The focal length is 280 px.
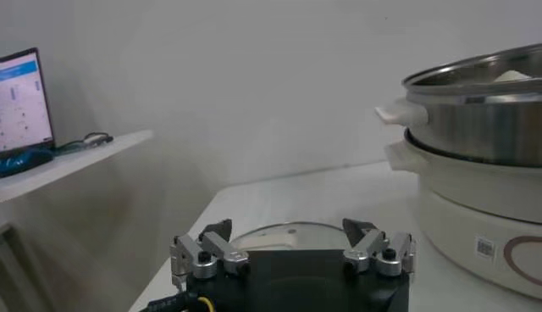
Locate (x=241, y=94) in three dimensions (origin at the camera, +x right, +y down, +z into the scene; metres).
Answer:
(-0.080, -0.161, 0.699)

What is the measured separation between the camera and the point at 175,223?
85.2cm

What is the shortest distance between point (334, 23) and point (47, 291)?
133.8cm

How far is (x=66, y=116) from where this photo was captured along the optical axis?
2.606 feet

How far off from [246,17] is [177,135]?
350 millimetres

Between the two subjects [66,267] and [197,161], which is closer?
[197,161]

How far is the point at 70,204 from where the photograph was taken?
2.934ft

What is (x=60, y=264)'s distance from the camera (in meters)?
0.984

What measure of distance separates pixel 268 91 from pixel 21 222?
0.976 meters

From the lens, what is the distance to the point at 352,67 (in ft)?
2.100

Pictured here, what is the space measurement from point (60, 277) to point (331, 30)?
47.98 inches

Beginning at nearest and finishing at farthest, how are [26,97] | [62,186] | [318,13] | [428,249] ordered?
1. [428,249]
2. [318,13]
3. [26,97]
4. [62,186]

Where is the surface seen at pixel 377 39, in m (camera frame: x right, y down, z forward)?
(0.230, -0.264, 0.614)

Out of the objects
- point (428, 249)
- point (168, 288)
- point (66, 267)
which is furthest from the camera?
point (66, 267)

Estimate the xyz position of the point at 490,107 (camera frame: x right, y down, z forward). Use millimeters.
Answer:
(187, -44, 237)

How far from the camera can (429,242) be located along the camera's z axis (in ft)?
1.272

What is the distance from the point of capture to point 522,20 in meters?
0.561

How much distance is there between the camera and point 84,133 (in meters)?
0.803

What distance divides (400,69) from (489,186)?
1.437ft

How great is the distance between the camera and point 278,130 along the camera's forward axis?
0.714 m

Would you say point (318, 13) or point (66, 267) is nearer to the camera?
point (318, 13)

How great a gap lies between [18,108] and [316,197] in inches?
30.48

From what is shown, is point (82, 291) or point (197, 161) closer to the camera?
point (197, 161)
